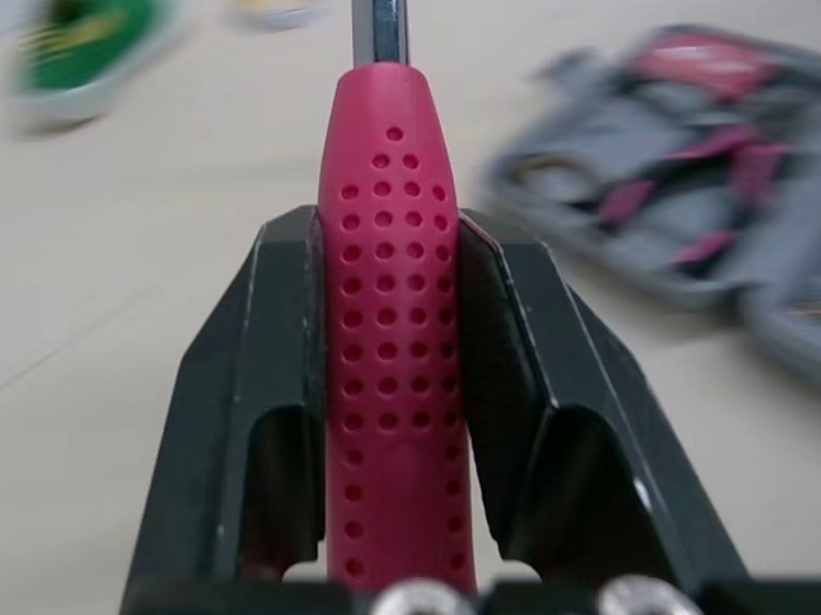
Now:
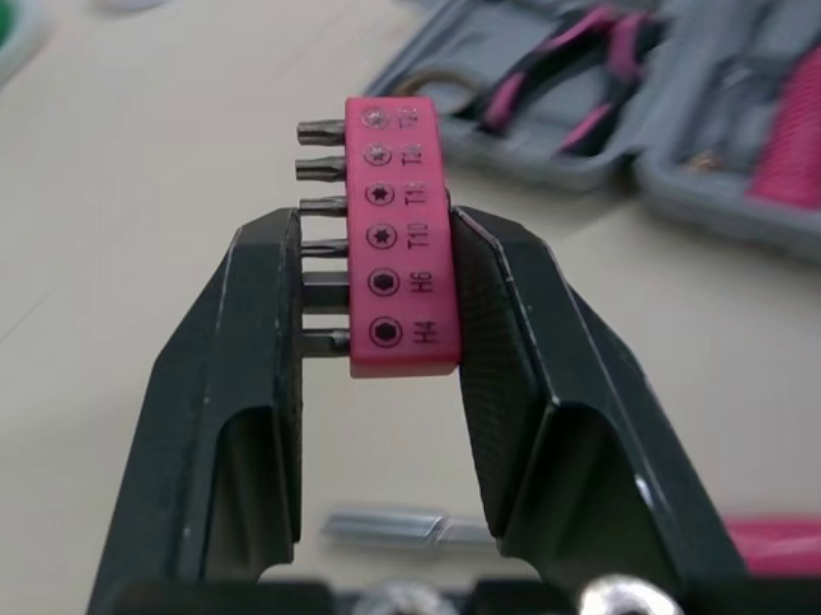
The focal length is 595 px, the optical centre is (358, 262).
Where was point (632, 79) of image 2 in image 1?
[757, 208]
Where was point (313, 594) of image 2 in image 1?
on the gripper
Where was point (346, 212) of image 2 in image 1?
on the gripper
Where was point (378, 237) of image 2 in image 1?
moved
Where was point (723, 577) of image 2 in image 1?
on the gripper
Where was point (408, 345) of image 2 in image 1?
moved
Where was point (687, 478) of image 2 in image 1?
on the gripper
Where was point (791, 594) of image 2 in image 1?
on the gripper
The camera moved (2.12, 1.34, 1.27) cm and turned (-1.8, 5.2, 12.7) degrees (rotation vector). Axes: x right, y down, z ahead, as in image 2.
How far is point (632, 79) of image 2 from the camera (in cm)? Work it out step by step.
Same point in image 1: (757, 208)
Lens distortion: small
Corrected for the turn = (757, 208) rotated by (1.8, -5.2, -12.7) degrees = (663, 116)
Parallax in y = 116 - 79 = 37 px
Pixels from centre = 116 - 262 = -146 px
Depth = (focal length * move down - pixels from centre * move ahead) / parallax = (595 * 1.34 - (-146) * 1.27) / 37 = (797.3 - (-185.42)) / 37 = 982.72 / 37 = 26.6 cm
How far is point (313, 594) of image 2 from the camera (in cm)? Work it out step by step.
Same point in image 1: it moves with the camera, so can't triangulate
Depth ~ 4.8 cm
